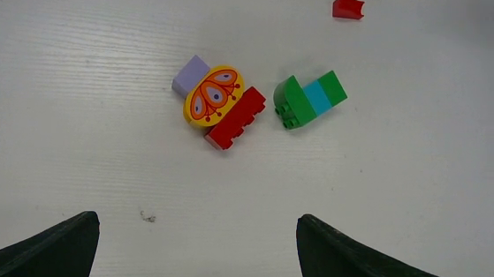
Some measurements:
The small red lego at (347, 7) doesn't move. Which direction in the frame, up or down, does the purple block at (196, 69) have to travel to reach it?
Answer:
Up
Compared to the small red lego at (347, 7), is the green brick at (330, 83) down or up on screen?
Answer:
Down
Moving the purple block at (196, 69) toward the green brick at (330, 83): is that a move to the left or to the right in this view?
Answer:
Right
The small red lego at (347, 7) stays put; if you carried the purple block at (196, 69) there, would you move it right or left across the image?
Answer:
Right
